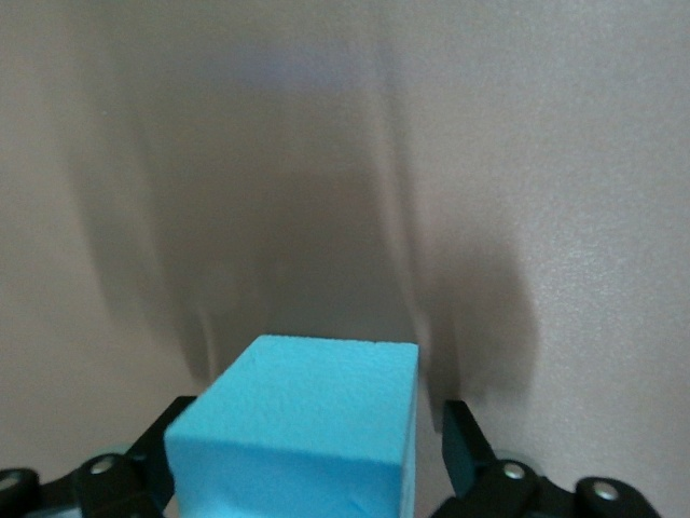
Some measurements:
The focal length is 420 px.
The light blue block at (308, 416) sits 6.3 cm from the gripper's fingertips.
